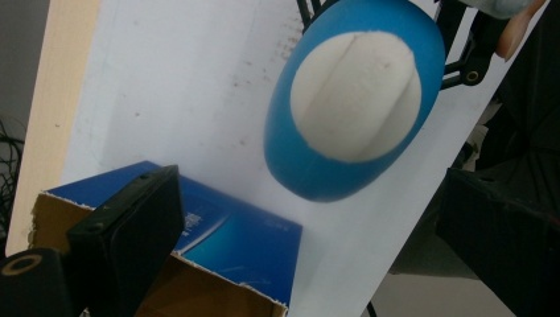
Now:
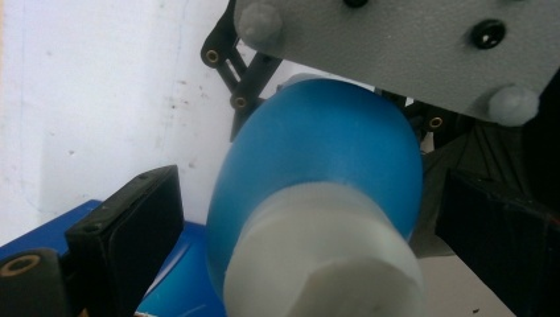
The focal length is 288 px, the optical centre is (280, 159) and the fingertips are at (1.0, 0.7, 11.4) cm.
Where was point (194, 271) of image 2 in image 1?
[233, 238]
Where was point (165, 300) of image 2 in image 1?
[209, 254]
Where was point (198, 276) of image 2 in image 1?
[236, 243]
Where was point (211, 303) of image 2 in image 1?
[251, 267]
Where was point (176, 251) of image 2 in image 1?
[217, 217]
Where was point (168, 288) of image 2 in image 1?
[211, 246]
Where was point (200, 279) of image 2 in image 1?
[238, 245]
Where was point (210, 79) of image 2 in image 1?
[274, 63]
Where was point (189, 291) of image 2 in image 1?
[230, 252]
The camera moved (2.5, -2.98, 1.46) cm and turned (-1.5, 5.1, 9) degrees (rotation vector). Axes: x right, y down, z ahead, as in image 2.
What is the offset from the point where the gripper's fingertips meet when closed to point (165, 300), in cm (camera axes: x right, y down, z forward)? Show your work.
Match in image 1: (209, 254)
Lens distortion: small
With the camera's turn undone = (209, 254) rotated by (1.5, -5.1, -9) degrees = (198, 260)
Shift in y = 260 − 300 = -40 px
Pixels from centre = 260 − 159 = 101 px
Depth = (focal length × move down − pixels from centre × move ahead) ÷ shift = (288 × (-2.98) − 101 × 1.46) ÷ (-40) = (-858.24 − 147.46) ÷ (-40) = -1005.7 ÷ (-40) = 25.1 cm
Right of the camera ≈ -10.0 cm
Down from the camera ≈ 12.4 cm
From the fingertips = (right, down, depth) − fingertips = (-10.0, 12.4, 25.1) − (1.0, 0.7, 11.4) = (-11.0, 11.7, 13.7) cm
Is that point where the fingertips would close? no
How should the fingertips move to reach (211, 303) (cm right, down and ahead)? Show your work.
Match in image 1: (251, 267)
Lens distortion: small
With the camera's turn undone = (251, 267) rotated by (1.5, -5.1, -9) degrees = (242, 265)
Shift in y = 265 − 303 = -38 px
Pixels from centre = 265 − 159 = 106 px
Depth = (focal length × move down − pixels from centre × move ahead) ÷ shift = (288 × (-2.98) − 106 × 1.46) ÷ (-38) = (-858.24 − 154.76) ÷ (-38) = -1013 ÷ (-38) = 26.7 cm
Right of the camera = (x − centre x) × depth ÷ focal length = (211 − 280) × 26.7 ÷ 288 = -6.4 cm
Down from the camera = (y − centre y) × depth ÷ focal length = (303 − 159) × 26.7 ÷ 288 = 13.3 cm
From the fingertips = (right, down, depth) − fingertips = (-6.4, 13.3, 26.7) − (1.0, 0.7, 11.4) = (-7.4, 12.6, 15.3) cm
Is that point where the fingertips would close? no
